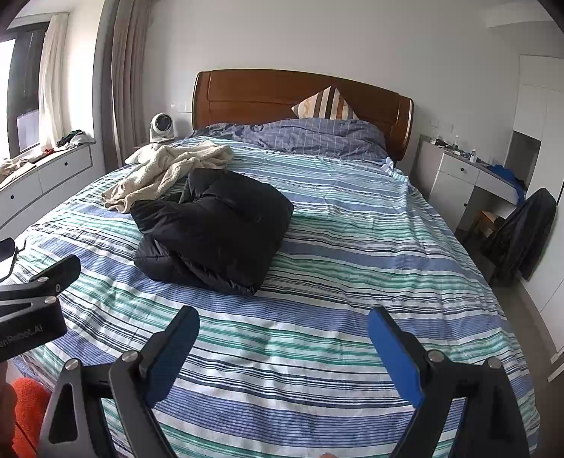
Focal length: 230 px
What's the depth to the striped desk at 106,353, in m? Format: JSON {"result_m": null}
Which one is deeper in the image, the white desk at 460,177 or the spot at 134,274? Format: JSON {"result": "white desk at 460,177"}
